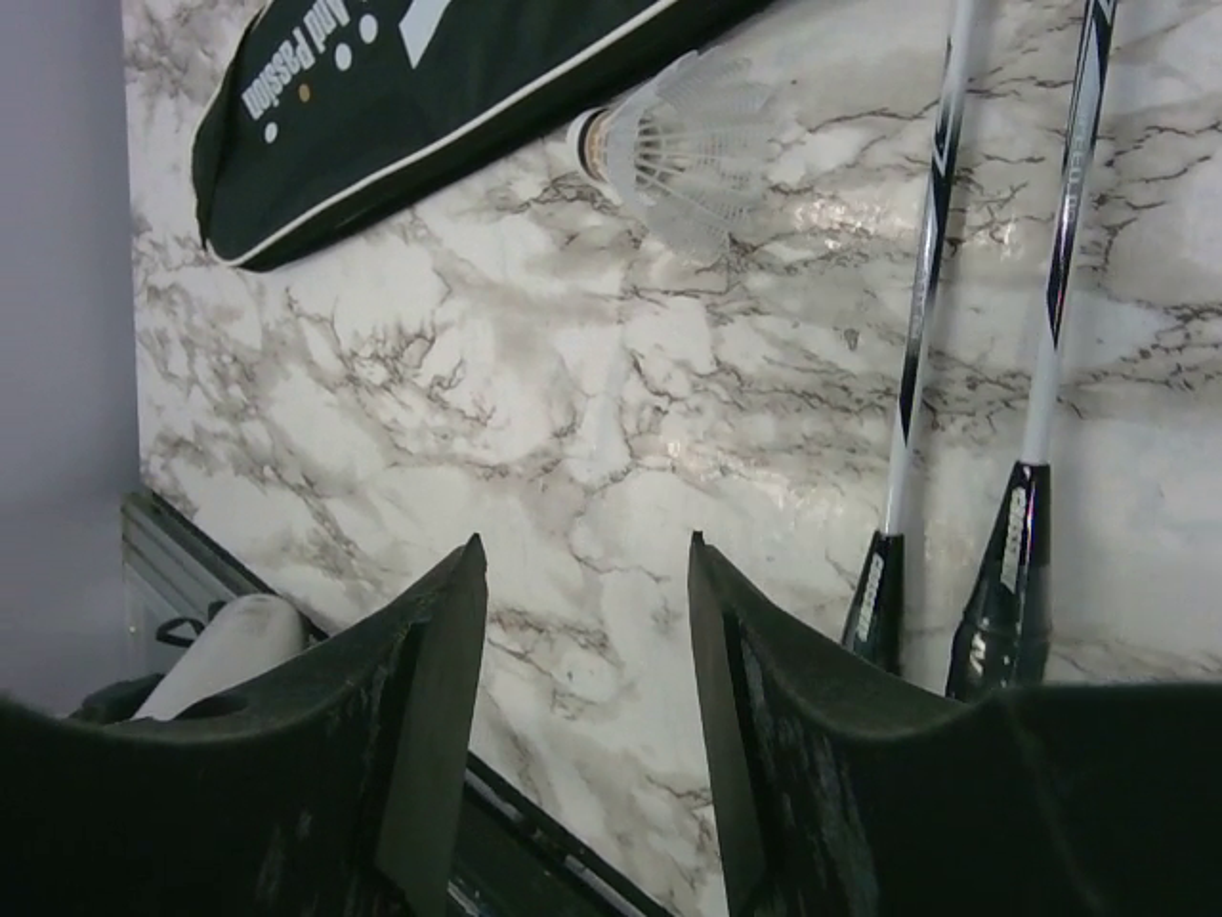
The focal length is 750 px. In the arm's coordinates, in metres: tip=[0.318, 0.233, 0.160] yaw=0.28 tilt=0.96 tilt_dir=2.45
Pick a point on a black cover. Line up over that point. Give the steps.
Black cover: pixel (371, 134)
Going straight down, the gripper lands at: (859, 475)
Offset right in the picture ≈ -0.242 m
Offset up in the picture ≈ 0.155 m
Picture right, in the arm's axes = (cos(yaw), sin(yaw)) = (cos(0.28), sin(0.28)) = (0.961, 0.276)
Picture up, in the arm's axes = (-sin(yaw), cos(yaw)) = (-0.276, 0.961)
Move = offset right × picture right + offset up × picture up = -0.242 × (0.961, 0.276) + 0.155 × (-0.276, 0.961) = (-0.275, 0.082) m
Target = tip + move = (0.318, 0.233) + (-0.275, 0.082) = (0.043, 0.315) m
Distance to move = √((-0.275)² + 0.082²) = 0.287 m
Lined up before the move (within 0.02 m)? 0.287 ≥ 0.02, so no
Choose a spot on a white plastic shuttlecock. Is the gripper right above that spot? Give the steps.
White plastic shuttlecock: pixel (680, 148)
Going straight down, the gripper lands at: (859, 475)
Offset right in the picture ≈ -0.069 m
Offset up in the picture ≈ 0.120 m
Picture right, in the arm's axes = (cos(yaw), sin(yaw)) = (cos(0.28), sin(0.28)) = (0.961, 0.276)
Picture up, in the arm's axes = (-sin(yaw), cos(yaw)) = (-0.276, 0.961)
Move = offset right × picture right + offset up × picture up = -0.069 × (0.961, 0.276) + 0.120 × (-0.276, 0.961) = (-0.099, 0.096) m
Target = tip + move = (0.318, 0.233) + (-0.099, 0.096) = (0.219, 0.329) m
Distance to move = √((-0.099)² + 0.096²) = 0.138 m
Lined up (within 0.02 m)? 0.138 ≥ 0.02, so no
